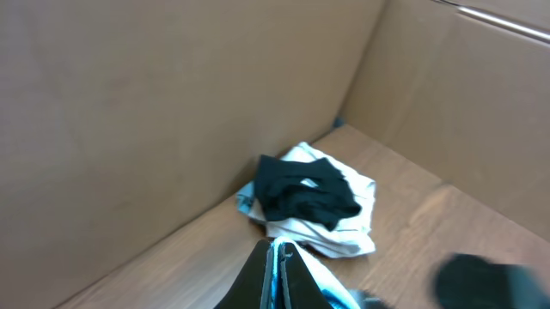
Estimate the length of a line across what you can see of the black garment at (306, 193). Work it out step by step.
Physical size ≈ 21.7 cm
Edges: (255, 191), (353, 195)
Apparent size = √((353 - 255)² + (195 - 191)²) = 98 px
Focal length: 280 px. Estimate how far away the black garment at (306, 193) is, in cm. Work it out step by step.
Distance = focal length × physical size / apparent size = 280 × 21.7 / 98 = 62.0 cm
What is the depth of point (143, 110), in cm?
37.8
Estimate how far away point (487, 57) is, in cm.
68.9
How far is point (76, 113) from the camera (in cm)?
31.2
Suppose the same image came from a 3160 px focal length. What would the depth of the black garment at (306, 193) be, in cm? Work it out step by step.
Distance = focal length × physical size / apparent size = 3160 × 21.7 / 98 = 699.7 cm
